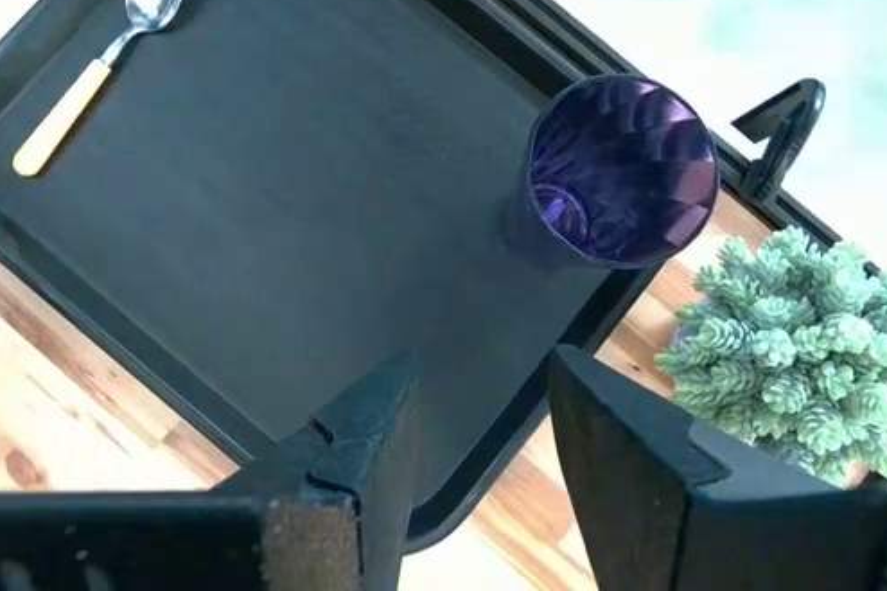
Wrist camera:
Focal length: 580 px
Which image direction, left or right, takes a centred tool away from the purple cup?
left
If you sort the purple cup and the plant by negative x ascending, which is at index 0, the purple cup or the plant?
the plant
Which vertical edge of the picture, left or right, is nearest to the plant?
right
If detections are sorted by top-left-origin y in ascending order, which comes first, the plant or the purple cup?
the purple cup
